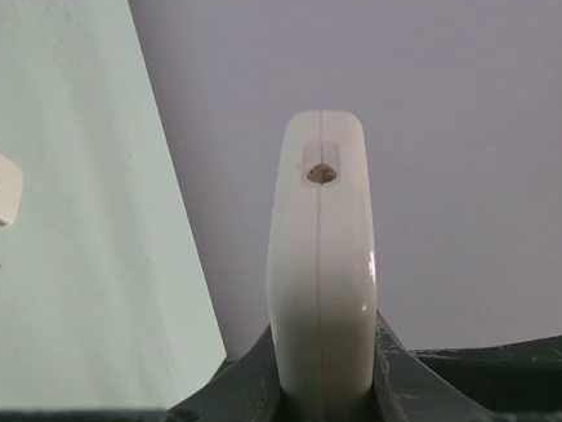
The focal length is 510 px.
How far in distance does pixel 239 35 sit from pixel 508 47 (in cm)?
38.5

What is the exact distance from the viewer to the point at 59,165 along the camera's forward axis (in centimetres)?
44.8

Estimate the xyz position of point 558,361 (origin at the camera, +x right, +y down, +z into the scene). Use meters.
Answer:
(0.100, 0.054, 0.169)

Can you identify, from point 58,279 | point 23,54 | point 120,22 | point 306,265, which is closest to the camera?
point 306,265

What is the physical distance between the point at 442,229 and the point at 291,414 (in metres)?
0.685

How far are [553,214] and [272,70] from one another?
1.524 ft

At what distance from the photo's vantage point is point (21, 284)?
0.364 m

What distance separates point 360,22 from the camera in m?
0.722

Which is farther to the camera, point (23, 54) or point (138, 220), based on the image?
point (138, 220)

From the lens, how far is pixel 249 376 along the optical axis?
0.305ft

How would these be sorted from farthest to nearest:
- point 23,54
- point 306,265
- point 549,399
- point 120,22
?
point 120,22 → point 23,54 → point 549,399 → point 306,265

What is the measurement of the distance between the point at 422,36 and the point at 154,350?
544 millimetres

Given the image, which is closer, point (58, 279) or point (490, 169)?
point (58, 279)

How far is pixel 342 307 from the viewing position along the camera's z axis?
0.075 m

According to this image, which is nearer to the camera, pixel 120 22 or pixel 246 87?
pixel 120 22

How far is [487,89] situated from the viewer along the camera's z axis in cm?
70.2

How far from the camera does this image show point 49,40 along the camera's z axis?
0.483m

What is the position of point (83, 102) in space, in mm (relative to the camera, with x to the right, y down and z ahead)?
(-189, -104, 514)

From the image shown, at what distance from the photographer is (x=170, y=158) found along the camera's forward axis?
78.0 centimetres

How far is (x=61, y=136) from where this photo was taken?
46.0 centimetres

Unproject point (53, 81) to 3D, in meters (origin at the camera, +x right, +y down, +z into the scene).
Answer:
(-0.199, -0.113, 0.472)

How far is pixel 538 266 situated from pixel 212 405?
75.2 centimetres

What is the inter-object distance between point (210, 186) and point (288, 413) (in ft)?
2.293
